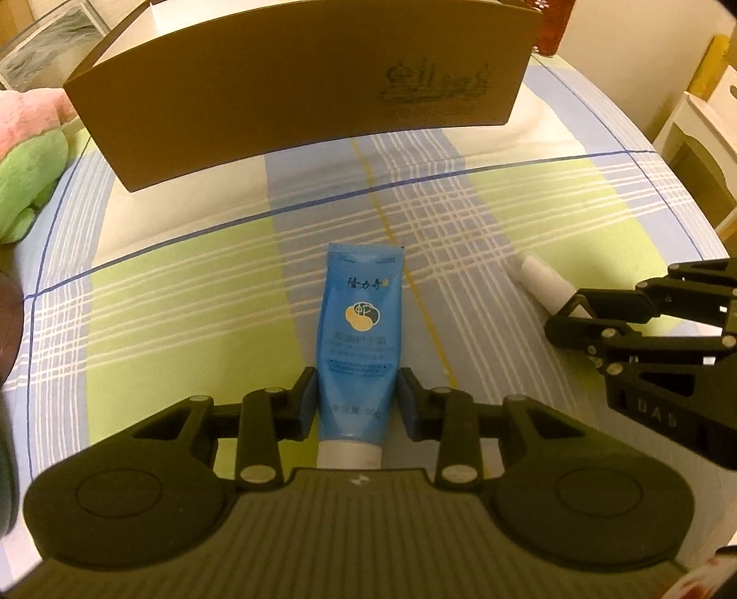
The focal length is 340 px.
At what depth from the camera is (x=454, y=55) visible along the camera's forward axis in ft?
0.64

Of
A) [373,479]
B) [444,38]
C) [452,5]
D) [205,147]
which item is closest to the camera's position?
[373,479]

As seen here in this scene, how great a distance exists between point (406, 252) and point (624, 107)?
4.065 ft

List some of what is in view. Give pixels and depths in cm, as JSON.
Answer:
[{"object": "blue tube", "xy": [362, 337], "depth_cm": 16.0}]

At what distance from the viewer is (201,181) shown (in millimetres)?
236

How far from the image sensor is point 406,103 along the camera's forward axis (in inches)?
9.15

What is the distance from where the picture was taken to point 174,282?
0.20 metres

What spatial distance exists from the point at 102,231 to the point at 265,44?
0.621 ft

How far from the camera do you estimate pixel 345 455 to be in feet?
0.43

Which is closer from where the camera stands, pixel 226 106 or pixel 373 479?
pixel 373 479

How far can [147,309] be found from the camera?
7.45 inches

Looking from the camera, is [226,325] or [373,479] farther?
[226,325]

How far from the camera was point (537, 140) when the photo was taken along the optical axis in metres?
0.26

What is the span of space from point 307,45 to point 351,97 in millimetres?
55

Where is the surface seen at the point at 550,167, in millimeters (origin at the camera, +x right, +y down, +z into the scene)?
(163, -108, 248)

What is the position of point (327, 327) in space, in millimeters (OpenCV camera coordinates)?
(-16, 16, 163)

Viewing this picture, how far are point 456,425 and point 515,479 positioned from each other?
0.090ft

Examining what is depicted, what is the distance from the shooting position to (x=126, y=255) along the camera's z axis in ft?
0.68
